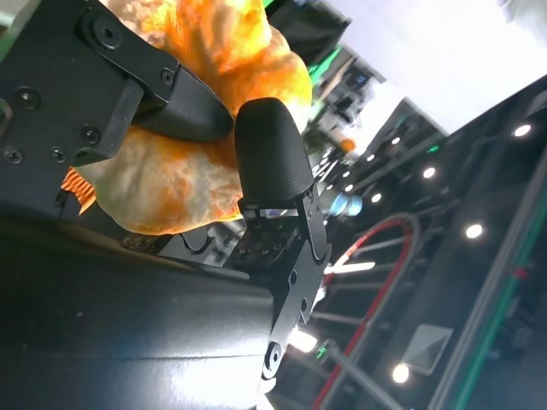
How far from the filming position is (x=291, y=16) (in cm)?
133.6

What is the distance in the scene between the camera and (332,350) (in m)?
0.960

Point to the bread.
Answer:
[192, 166]

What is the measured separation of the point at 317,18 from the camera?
134.1 centimetres
